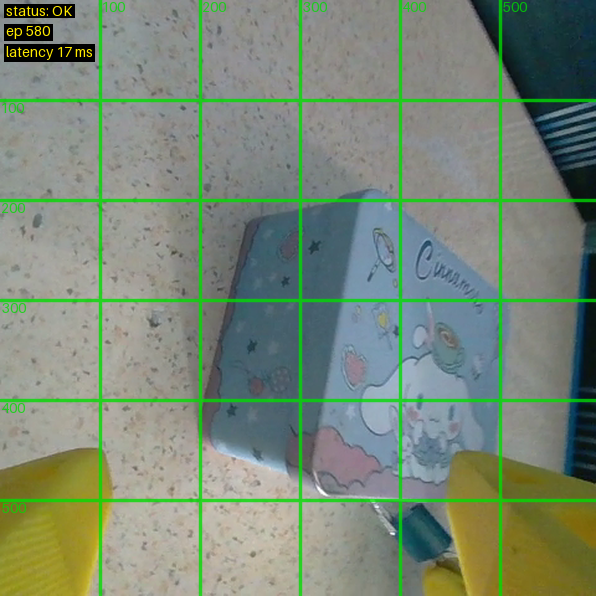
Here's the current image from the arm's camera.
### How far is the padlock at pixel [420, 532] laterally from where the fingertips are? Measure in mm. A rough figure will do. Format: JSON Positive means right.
{"right_mm": 74}

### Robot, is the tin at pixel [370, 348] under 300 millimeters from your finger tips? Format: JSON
{"estimate": true}

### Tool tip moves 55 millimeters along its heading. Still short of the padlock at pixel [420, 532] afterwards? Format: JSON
{"estimate": true}

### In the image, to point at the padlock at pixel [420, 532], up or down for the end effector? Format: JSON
{"estimate": "down"}

